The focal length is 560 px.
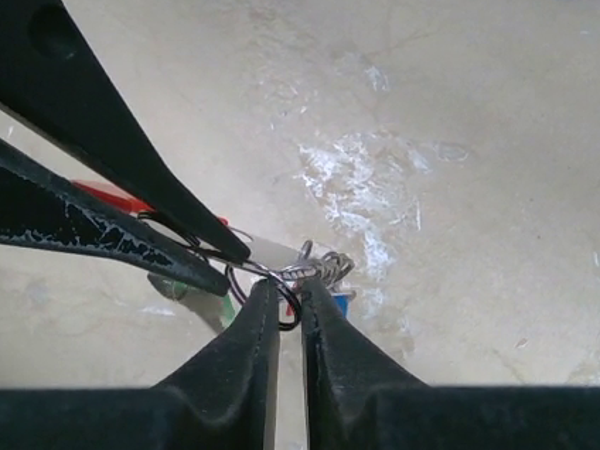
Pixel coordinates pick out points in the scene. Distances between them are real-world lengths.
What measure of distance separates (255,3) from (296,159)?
0.459ft

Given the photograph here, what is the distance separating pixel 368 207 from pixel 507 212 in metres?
0.091

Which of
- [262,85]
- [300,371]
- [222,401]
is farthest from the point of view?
[262,85]

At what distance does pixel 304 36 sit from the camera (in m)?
0.427

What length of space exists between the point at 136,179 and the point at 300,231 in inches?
10.80

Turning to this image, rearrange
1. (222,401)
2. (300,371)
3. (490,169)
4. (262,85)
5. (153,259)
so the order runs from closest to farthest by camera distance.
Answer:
(222,401) → (153,259) → (300,371) → (490,169) → (262,85)

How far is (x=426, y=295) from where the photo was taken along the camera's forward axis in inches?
14.10

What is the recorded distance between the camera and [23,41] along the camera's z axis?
3.16 inches

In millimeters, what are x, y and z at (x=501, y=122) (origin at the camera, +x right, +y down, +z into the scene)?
(140, -71, 388)

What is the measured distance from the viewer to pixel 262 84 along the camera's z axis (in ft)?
1.371

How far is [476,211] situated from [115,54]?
0.302 m

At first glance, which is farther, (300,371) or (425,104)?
(425,104)

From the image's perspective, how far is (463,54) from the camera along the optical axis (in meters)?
0.407

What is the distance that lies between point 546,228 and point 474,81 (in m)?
0.117

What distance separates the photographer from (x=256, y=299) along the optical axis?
4.95 inches

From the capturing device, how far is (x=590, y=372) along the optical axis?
333mm

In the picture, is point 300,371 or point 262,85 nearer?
point 300,371

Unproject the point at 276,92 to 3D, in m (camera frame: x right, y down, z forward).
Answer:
(-0.017, -0.098, 0.415)

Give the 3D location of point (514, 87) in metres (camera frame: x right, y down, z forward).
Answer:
(0.152, -0.098, 0.395)

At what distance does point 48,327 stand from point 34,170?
326 millimetres

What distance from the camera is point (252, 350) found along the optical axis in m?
0.094

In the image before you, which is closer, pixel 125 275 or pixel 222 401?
pixel 222 401

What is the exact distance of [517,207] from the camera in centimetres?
36.9
